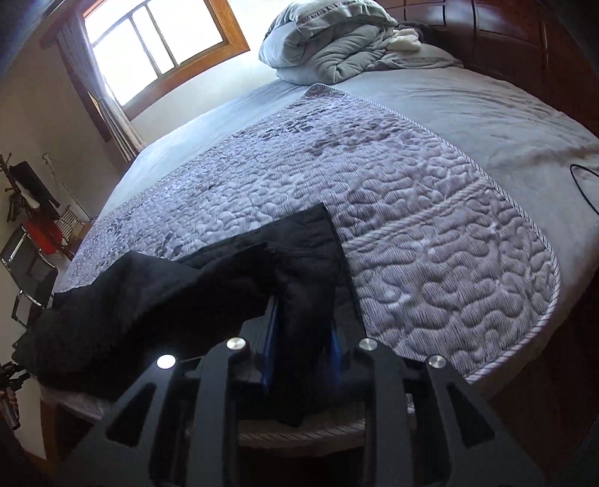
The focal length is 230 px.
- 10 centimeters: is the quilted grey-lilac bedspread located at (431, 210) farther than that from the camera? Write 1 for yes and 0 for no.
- 1
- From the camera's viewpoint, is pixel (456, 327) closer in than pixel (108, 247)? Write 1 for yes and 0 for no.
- 1
